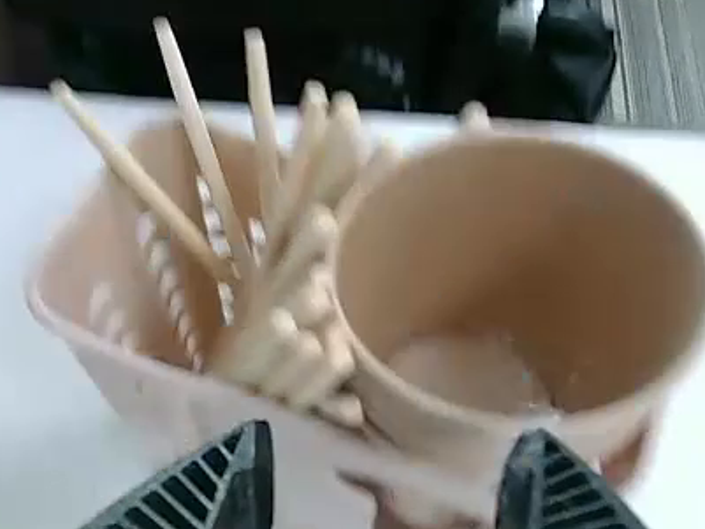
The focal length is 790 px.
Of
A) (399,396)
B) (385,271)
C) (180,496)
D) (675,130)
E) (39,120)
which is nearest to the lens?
(180,496)

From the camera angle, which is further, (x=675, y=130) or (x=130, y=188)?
(x=675, y=130)

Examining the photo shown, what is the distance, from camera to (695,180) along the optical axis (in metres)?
0.412

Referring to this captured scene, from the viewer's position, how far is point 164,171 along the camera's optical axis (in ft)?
0.709

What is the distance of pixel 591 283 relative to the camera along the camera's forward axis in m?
0.193

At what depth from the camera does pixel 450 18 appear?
0.667 metres

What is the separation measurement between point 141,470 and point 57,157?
180 millimetres

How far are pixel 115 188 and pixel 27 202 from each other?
21.8cm

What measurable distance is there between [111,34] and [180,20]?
0.263 ft

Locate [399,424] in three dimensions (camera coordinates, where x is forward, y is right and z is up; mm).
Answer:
(156, 9, -32)

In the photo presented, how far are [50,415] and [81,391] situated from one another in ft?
0.054

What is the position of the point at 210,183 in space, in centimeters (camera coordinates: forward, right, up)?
(21.4, -3.8, 2.2)

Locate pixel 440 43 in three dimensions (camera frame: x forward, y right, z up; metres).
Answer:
(0.691, 0.073, 0.186)

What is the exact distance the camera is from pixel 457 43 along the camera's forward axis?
666 millimetres

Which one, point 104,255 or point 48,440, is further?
point 48,440

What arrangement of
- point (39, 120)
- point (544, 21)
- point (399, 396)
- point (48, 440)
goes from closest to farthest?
point (399, 396)
point (48, 440)
point (39, 120)
point (544, 21)

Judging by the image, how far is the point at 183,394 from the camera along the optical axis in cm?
18.4

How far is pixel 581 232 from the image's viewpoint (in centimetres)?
18.8

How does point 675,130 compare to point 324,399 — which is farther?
point 675,130

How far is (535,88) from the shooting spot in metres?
0.762

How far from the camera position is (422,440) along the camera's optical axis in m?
0.158

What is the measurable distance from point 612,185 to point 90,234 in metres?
0.123

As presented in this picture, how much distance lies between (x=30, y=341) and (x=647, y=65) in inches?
54.68
